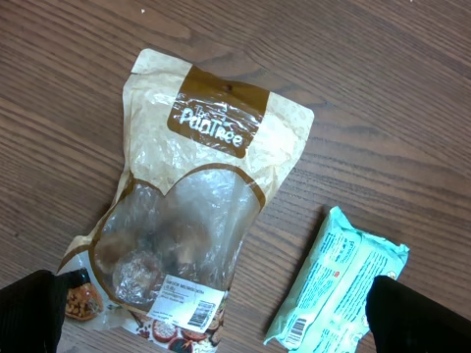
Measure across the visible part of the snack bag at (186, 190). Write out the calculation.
True size ~ 20.7 cm
Edge pixels: (135, 333), (226, 82)
Apparent size = sqrt((226 - 135)**2 + (333 - 82)**2) = 267 px
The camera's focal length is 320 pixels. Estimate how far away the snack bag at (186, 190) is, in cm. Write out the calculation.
Depth = focal length * true size / apparent size = 320 * 20.7 / 267 = 24.8 cm
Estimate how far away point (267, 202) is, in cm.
26.9
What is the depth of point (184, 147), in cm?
24.7
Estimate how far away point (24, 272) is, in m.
0.261
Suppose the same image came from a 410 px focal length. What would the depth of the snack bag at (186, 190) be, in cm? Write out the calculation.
Depth = focal length * true size / apparent size = 410 * 20.7 / 267 = 31.8 cm
